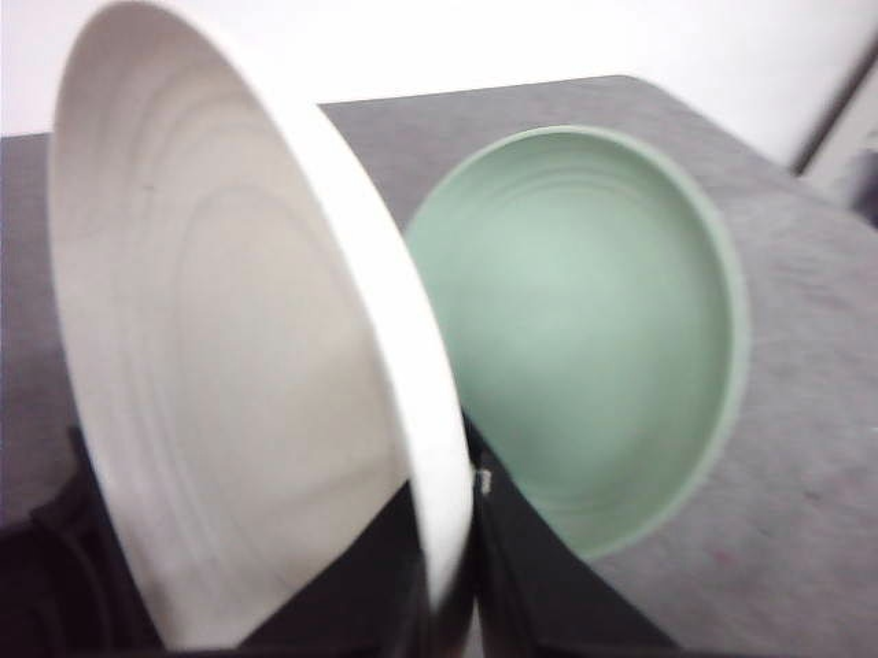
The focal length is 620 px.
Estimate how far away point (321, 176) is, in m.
0.10
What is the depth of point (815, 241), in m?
0.64
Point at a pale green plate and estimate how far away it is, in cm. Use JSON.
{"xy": [578, 263], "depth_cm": 30.9}
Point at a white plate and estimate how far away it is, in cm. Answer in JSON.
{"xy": [261, 373], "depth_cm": 19.1}
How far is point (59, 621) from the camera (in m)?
0.26
